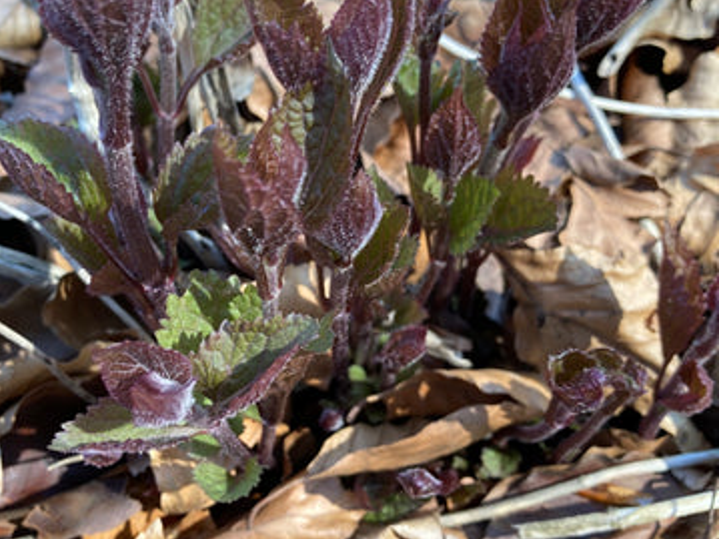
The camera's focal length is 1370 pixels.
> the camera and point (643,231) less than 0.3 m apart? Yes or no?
No
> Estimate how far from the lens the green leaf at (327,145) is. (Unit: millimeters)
345 mm
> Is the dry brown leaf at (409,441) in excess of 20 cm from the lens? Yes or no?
Yes
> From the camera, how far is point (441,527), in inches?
17.5 in
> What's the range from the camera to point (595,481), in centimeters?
44.4 cm
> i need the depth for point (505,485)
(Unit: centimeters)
45.8 cm
